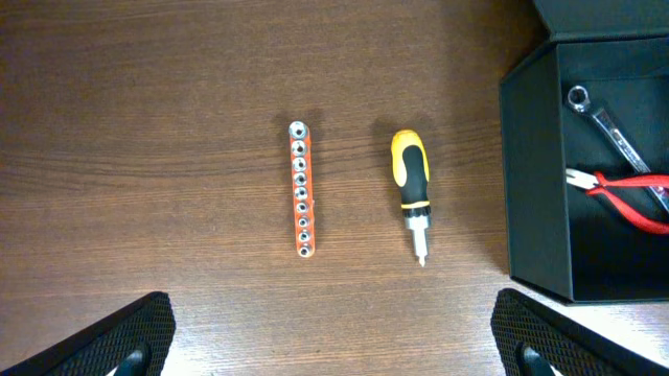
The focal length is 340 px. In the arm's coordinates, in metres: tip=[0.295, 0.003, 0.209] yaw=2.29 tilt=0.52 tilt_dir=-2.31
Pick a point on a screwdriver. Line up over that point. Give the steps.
Screwdriver: pixel (411, 188)
Where the gripper would land: (349, 241)
Offset right in the picture ≈ 0.052 m
Offset up in the picture ≈ 0.046 m
Picture right, in the arm's axes = (cos(yaw), sin(yaw)) = (cos(2.29), sin(2.29)) = (-0.659, 0.752)
Picture up, in the arm's axes = (-sin(yaw), cos(yaw)) = (-0.752, -0.659)
Move = offset right * picture right + offset up * picture up = 0.052 * (-0.659, 0.752) + 0.046 * (-0.752, -0.659) = (-0.069, 0.009) m
Target = tip + move = (0.295, 0.003) + (-0.069, 0.009) = (0.226, 0.012) m
Length of the move = sqrt((-0.069)^2 + 0.009^2) = 0.070 m
Lined up before the move (within 0.02 m)? 0.070 >= 0.02, so no
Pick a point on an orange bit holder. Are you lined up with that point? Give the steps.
Orange bit holder: pixel (301, 188)
Where the gripper would land: (349, 241)
Offset right in the picture ≈ -0.041 m
Offset up in the picture ≈ 0.047 m
Picture right, in the arm's axes = (cos(yaw), sin(yaw)) = (cos(2.29), sin(2.29)) = (-0.659, 0.752)
Picture up, in the arm's axes = (-sin(yaw), cos(yaw)) = (-0.752, -0.659)
Move = offset right * picture right + offset up * picture up = -0.041 * (-0.659, 0.752) + 0.047 * (-0.752, -0.659) = (-0.008, -0.062) m
Target = tip + move = (0.295, 0.003) + (-0.008, -0.062) = (0.287, -0.059) m
Length of the move = sqrt((-0.008)^2 + (-0.062)^2) = 0.063 m
Lined up (within 0.02 m)? 0.063 >= 0.02, so no
